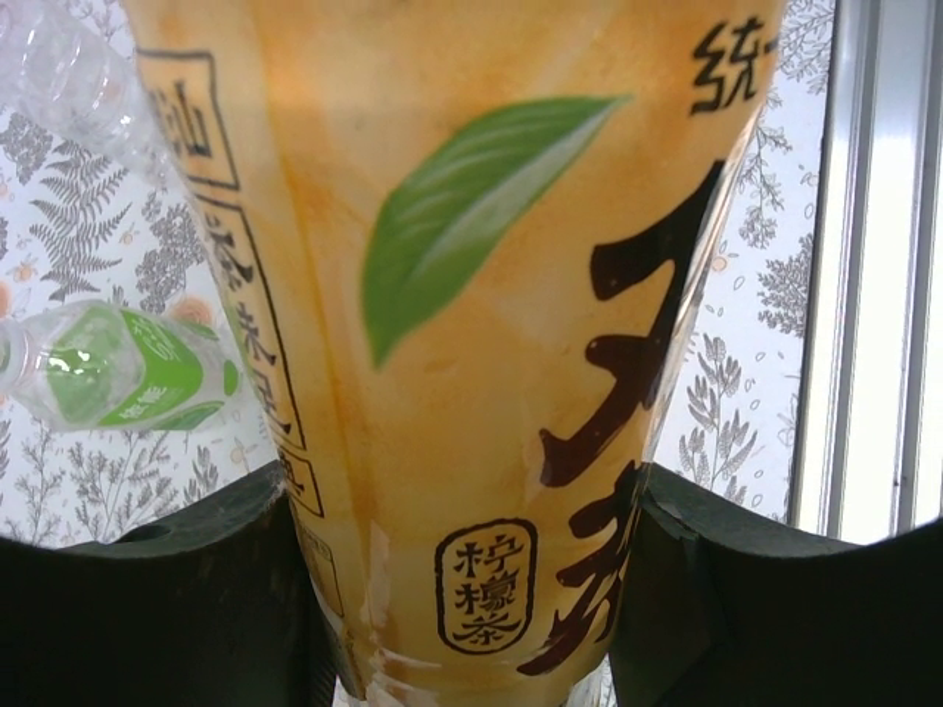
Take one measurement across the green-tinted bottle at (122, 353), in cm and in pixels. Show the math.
Real size ≈ 6.4 cm
Endpoints: (122, 306), (123, 428)
Size in pixels = sqrt((123 - 122)^2 + (428 - 306)^2) = 122 px
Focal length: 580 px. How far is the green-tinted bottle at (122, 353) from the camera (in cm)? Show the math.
Depth = focal length * real size / size in pixels = 580 * 6.4 / 122 = 30.4 cm
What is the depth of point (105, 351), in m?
0.273
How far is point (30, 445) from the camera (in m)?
0.424
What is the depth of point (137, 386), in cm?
28.6
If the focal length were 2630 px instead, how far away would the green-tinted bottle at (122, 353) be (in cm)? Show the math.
Depth = focal length * real size / size in pixels = 2630 * 6.4 / 122 = 138.0 cm
